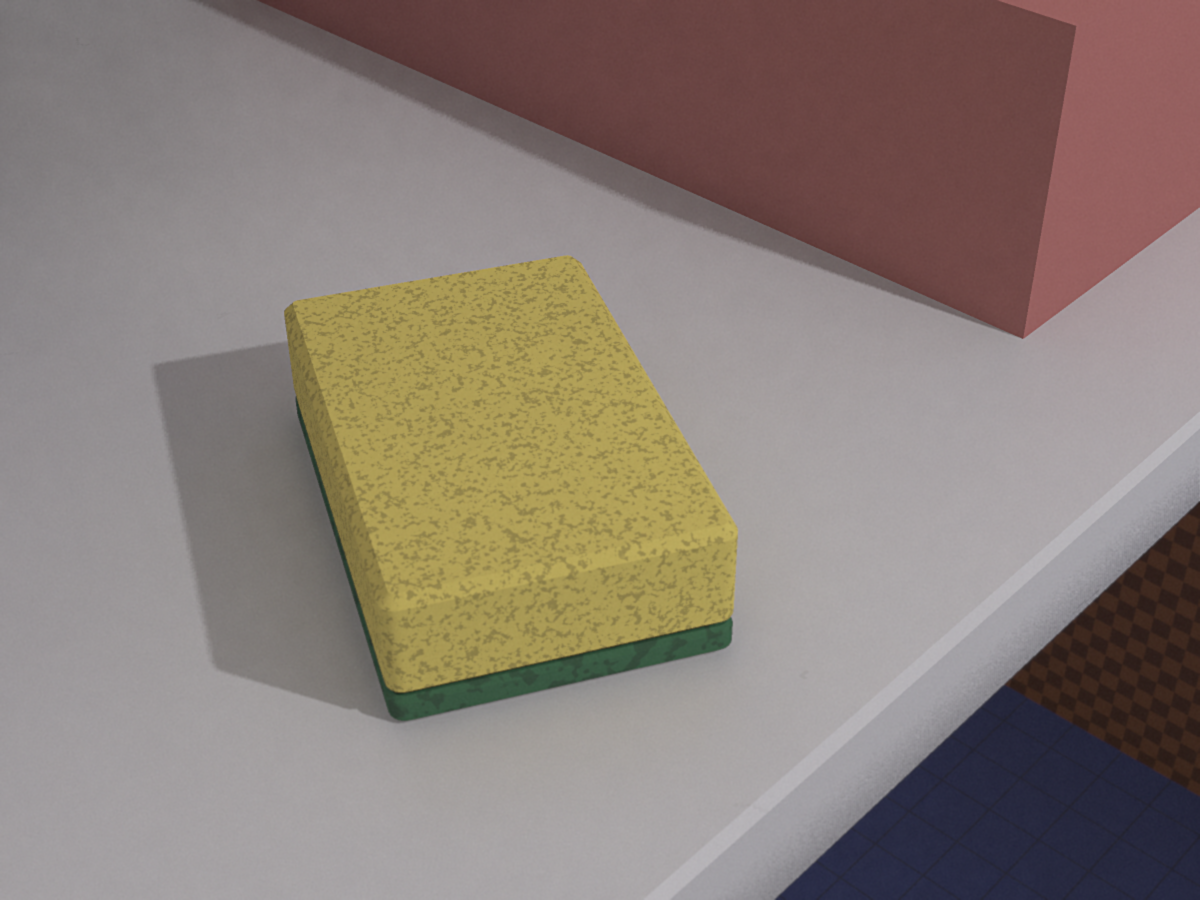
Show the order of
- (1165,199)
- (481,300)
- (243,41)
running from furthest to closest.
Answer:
(243,41), (1165,199), (481,300)

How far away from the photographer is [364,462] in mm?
316

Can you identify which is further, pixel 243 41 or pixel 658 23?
pixel 243 41

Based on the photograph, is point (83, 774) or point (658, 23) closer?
point (83, 774)

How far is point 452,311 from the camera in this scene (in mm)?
355

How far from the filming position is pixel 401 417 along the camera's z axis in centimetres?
32.7

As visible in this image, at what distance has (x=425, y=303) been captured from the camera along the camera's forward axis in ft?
1.173

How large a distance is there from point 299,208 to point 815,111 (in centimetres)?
13.2

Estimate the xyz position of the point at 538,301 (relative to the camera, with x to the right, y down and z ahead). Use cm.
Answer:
(-1.2, -3.0, 35.8)

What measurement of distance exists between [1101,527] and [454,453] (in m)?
0.133

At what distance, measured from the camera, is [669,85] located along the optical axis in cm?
44.0

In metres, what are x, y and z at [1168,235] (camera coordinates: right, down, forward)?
(0.140, -0.053, 0.434)

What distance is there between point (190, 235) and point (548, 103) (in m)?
0.104

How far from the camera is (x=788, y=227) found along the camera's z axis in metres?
0.433

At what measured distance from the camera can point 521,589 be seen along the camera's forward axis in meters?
0.293

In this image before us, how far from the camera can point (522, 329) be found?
350 millimetres

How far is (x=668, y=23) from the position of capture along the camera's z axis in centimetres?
43.0

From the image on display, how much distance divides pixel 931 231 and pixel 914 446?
6.2 cm

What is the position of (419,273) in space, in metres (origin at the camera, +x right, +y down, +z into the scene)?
(-0.043, -0.042, 0.421)

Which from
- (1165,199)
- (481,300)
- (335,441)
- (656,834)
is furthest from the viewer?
(1165,199)

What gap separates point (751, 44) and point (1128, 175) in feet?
0.301

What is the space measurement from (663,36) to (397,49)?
0.354 feet

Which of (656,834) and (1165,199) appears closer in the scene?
(656,834)
